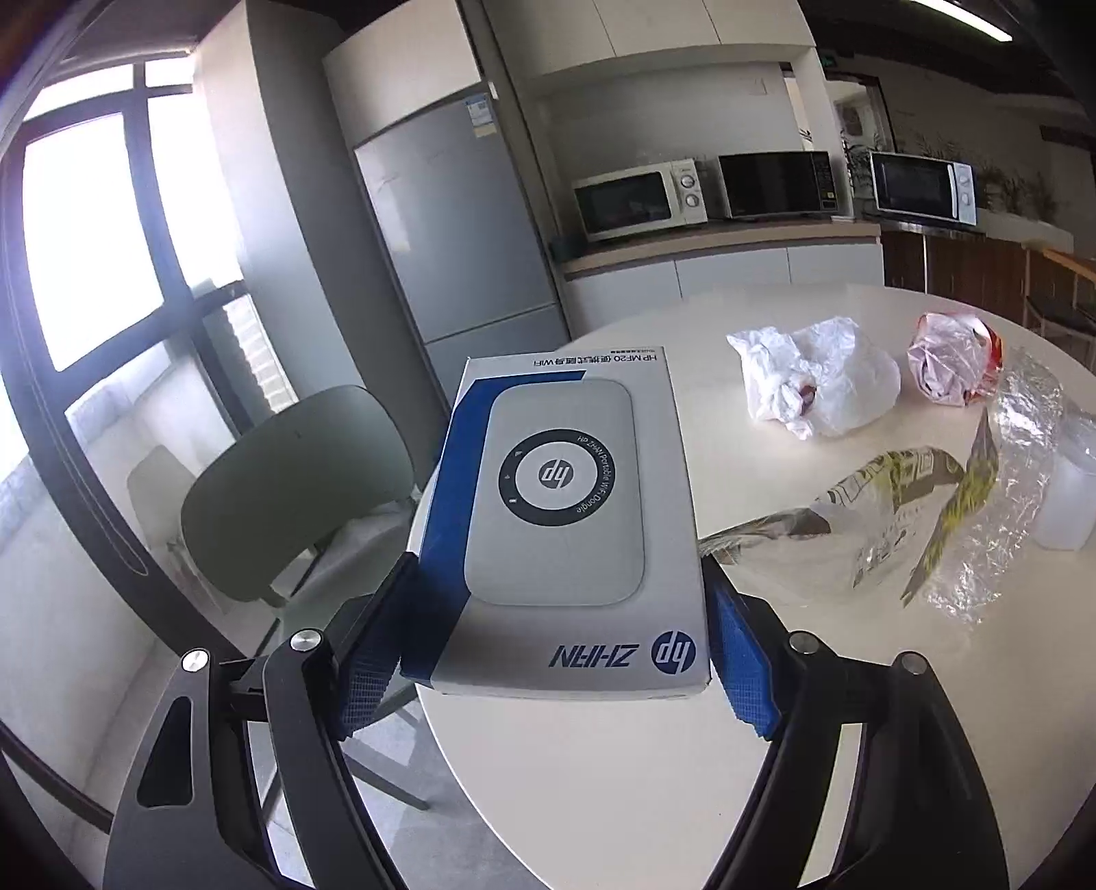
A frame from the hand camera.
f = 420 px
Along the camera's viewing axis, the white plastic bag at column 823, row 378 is 245 millimetres out.
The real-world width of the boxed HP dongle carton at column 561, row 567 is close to 74 millimetres.
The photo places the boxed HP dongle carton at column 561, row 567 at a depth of 103 millimetres.
